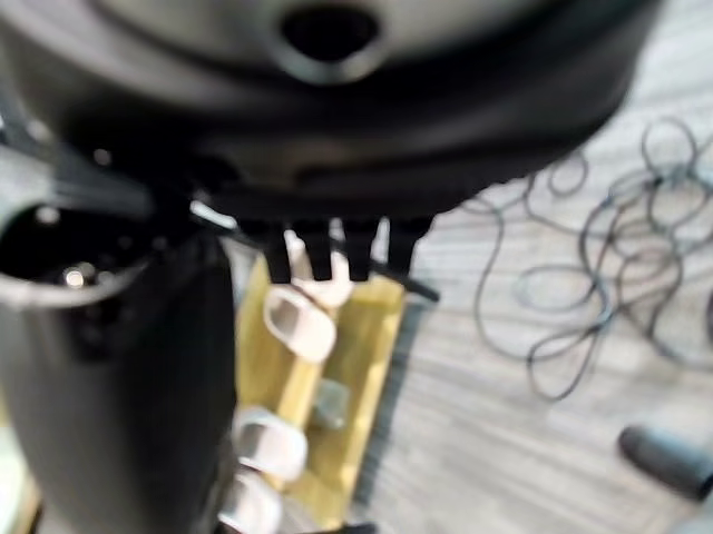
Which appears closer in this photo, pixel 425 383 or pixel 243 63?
pixel 243 63

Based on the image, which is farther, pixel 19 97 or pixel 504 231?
pixel 504 231

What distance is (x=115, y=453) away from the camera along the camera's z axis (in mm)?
70

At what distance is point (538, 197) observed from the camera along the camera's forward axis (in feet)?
2.204

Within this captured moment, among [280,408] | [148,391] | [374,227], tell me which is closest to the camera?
[148,391]

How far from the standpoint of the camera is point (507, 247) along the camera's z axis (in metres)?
0.692

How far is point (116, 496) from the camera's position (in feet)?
0.247

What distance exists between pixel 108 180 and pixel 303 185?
0.034 meters

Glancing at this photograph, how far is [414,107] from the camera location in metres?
0.048

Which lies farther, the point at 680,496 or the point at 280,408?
the point at 280,408

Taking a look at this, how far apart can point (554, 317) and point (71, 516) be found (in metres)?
0.659

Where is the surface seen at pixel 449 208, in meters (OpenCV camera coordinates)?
(0.021, -0.016, 0.075)

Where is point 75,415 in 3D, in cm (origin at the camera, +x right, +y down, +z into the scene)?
(-5.4, 2.6, 6.3)

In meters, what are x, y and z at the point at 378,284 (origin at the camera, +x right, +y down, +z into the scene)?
(0.047, 0.012, 0.748)

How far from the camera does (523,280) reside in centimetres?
64.8

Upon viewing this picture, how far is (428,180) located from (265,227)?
6.0 cm

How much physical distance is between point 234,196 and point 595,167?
0.732 m

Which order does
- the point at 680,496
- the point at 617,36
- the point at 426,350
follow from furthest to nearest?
the point at 426,350 → the point at 680,496 → the point at 617,36

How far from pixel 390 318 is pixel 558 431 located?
34.4 centimetres

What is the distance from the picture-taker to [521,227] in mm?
681

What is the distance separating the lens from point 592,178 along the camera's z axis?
605mm

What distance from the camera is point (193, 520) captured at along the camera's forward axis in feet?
0.318

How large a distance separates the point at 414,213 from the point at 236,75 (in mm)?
45
